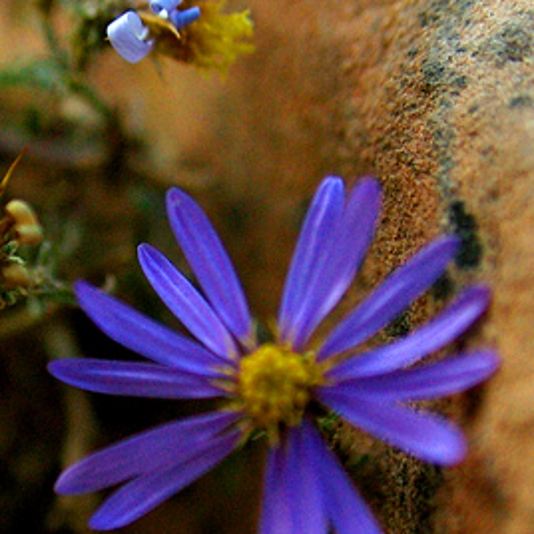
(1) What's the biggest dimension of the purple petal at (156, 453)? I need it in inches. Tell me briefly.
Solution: I'd say 0.6 in.
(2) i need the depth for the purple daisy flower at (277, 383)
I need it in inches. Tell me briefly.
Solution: 4.7 in.
